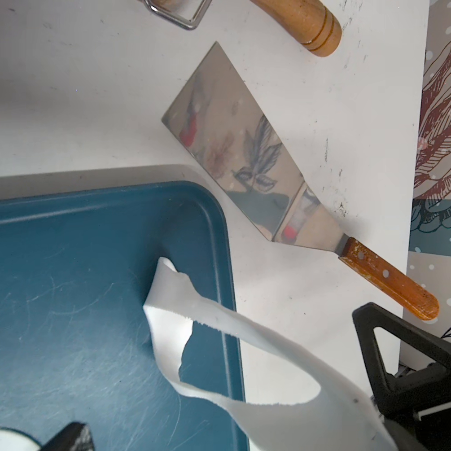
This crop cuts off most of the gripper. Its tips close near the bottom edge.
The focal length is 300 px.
Q1. What's the left/right, up/down, in/out move that gets the jaws onto the metal spatula seen at x=216, y=118 in centimeters? Round it. Answer in JSON. Use signs: + is left and up and forward.
A1. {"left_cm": 1, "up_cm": 8, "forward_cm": 18}

